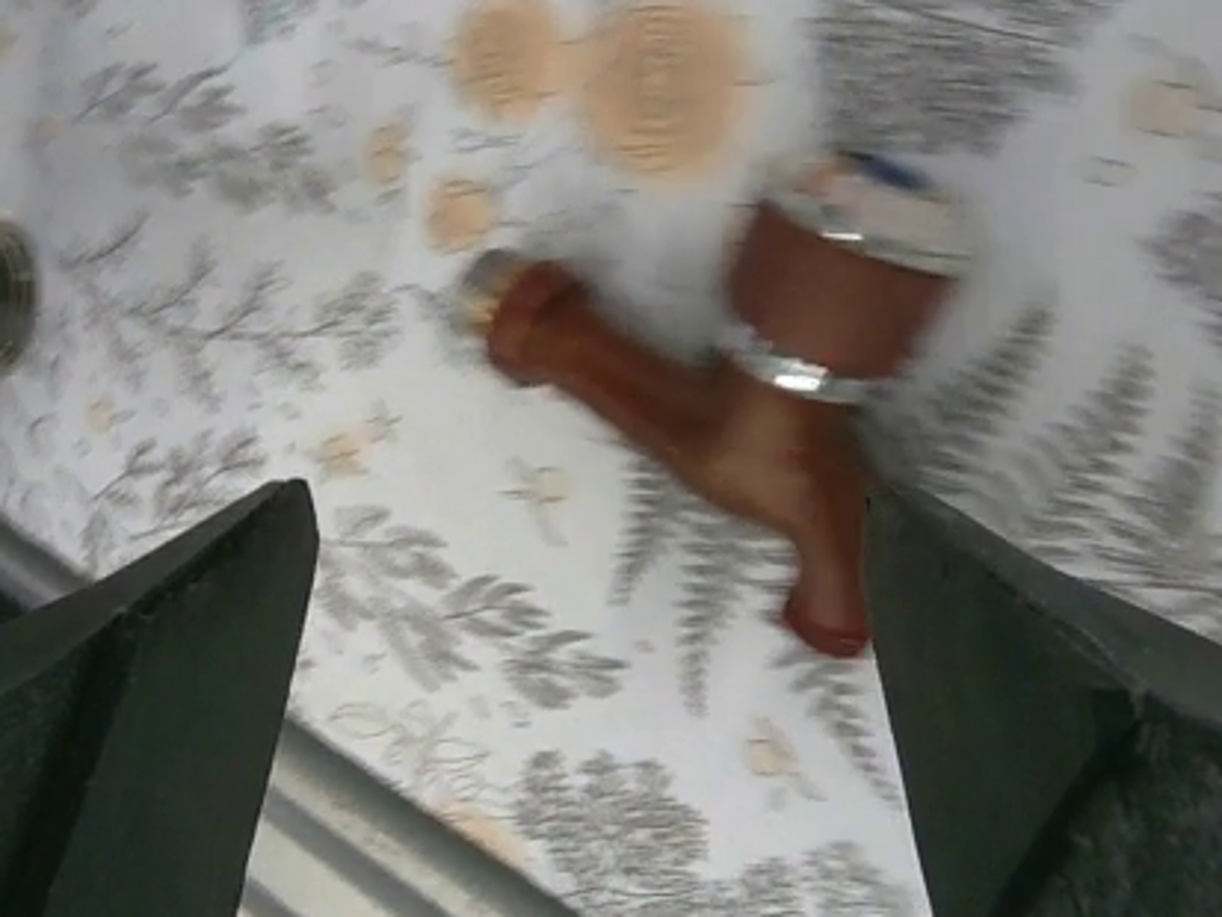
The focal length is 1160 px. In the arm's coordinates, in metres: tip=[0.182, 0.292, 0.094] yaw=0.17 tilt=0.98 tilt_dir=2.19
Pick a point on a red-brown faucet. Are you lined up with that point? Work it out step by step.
Red-brown faucet: pixel (853, 249)
Spot straight below the gripper: (788, 461)
Error right in the image ~ 0.016 m
Error up in the image ~ 0.036 m
Image right, in the arm's axes = (cos(yaw), sin(yaw)) = (cos(0.17), sin(0.17)) = (0.986, 0.169)
Image up, in the arm's axes = (-sin(yaw), cos(yaw)) = (-0.169, 0.986)
Move = error right * image right + error up * image up = 0.016 * (0.986, 0.169) + 0.036 * (-0.169, 0.986) = (0.010, 0.038) m
Goal = tip + move = (0.182, 0.292) + (0.010, 0.038) = (0.192, 0.330) m
Distance to move = sqrt(0.010**2 + 0.038**2) = 0.039 m
Lined up (within 0.02 m)? 0.039 >= 0.02, so no
